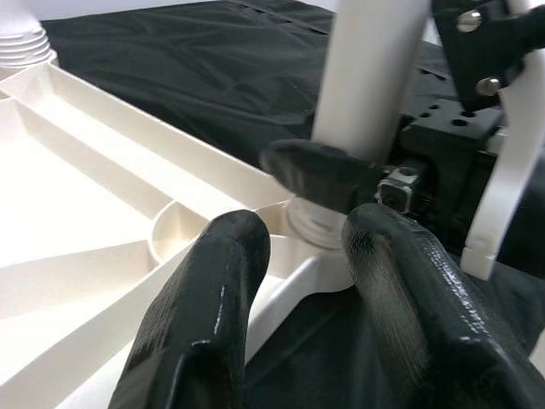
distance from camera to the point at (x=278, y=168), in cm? About 17.3 cm.
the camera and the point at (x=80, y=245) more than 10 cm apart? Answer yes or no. Yes.
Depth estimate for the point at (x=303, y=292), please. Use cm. About 19.6 cm.
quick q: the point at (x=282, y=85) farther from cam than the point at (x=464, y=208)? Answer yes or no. Yes.
